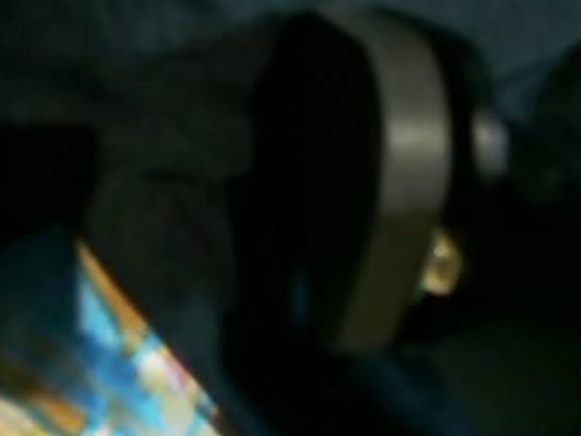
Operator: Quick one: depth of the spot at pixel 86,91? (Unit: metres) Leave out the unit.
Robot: 0.100
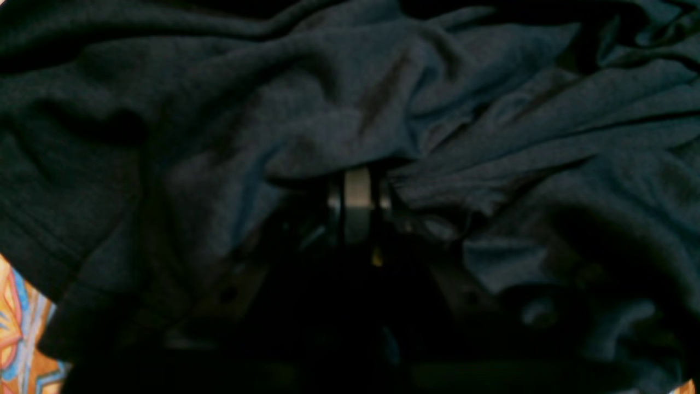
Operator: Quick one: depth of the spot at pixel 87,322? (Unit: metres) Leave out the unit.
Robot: 0.080
